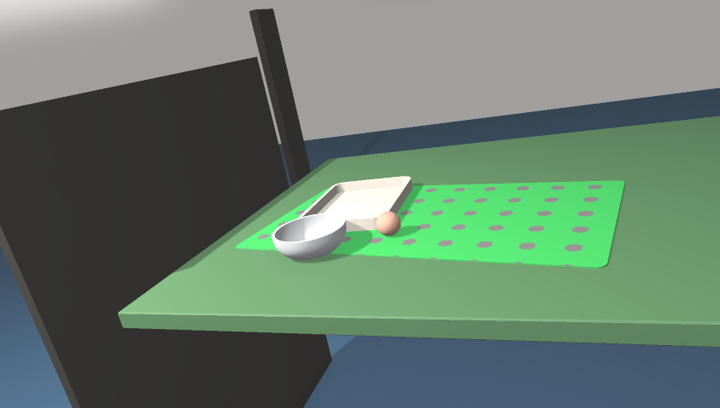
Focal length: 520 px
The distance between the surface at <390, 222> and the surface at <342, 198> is 27.3 cm.
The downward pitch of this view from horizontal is 18°.
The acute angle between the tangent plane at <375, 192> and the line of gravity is 89°.
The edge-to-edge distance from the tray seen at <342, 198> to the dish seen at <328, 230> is 0.7 cm.
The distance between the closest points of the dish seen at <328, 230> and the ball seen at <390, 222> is 4.8 cm.
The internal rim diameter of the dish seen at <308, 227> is 11.1 cm.
